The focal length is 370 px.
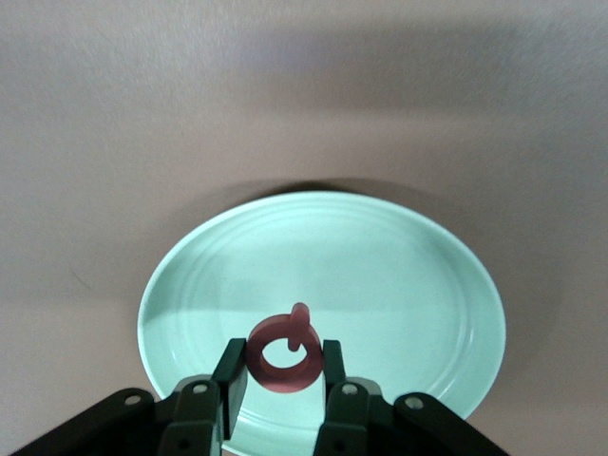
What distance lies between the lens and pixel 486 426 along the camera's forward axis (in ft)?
0.87

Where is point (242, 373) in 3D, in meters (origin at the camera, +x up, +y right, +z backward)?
(-0.058, -0.026, -0.149)

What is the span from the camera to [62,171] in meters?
0.19

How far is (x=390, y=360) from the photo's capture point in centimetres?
23.2

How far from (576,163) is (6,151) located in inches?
11.13

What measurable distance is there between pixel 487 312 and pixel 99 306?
8.83 inches

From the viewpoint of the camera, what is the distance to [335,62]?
0.531ft

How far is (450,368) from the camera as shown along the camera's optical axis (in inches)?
8.84

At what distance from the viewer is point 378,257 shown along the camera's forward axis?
7.90 inches

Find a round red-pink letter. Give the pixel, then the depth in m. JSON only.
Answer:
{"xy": [280, 381], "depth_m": 0.150}

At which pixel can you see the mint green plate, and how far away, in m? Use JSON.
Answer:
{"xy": [379, 266], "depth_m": 0.203}

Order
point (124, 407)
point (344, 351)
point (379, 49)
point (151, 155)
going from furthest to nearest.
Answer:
point (344, 351) > point (151, 155) > point (379, 49) > point (124, 407)

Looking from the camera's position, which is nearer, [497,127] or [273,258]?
[497,127]

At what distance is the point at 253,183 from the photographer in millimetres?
187

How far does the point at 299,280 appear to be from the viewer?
0.21m

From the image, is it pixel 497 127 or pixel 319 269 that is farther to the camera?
pixel 319 269

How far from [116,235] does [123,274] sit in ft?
0.08

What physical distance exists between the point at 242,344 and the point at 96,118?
127 millimetres

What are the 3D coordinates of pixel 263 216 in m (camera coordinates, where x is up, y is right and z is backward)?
(0.008, -0.022, -0.184)
